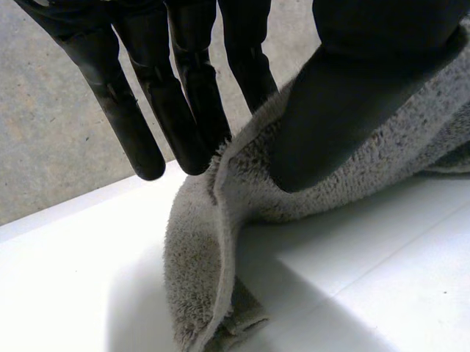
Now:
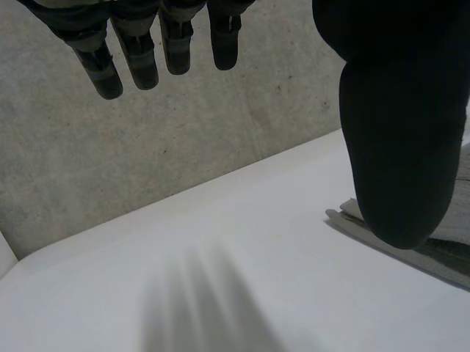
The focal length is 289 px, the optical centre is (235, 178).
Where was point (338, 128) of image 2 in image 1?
hidden
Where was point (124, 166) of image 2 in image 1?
[35, 155]
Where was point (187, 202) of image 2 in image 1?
[110, 194]
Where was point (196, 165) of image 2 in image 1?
[126, 154]
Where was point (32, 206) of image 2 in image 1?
out of view
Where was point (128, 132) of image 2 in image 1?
[40, 114]
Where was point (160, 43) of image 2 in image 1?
hidden
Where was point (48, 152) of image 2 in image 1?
out of view
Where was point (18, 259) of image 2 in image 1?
out of view
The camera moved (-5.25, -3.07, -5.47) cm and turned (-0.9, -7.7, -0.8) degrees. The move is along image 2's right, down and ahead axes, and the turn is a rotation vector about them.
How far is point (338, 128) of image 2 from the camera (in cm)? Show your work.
In image 1: hidden, so can't triangulate
Depth by eye: about 76.7 cm
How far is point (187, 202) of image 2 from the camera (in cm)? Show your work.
In image 1: (110, 194)
Lens distortion: small
Without the rotation = (110, 194) rotated by (0.9, 7.7, 0.8) degrees = (154, 187)
Parallax in x = 154 - 187 = -33 px
Pixels from centre = 154 - 235 = -81 px
Depth = (focal length * move right - pixels from centre * move ahead) / parallax = (289 * (-5.25) - (-81) * (-5.47)) / (-33) = (-1517.25 - 443.07) / (-33) = -1960.32 / (-33) = 59.4 cm
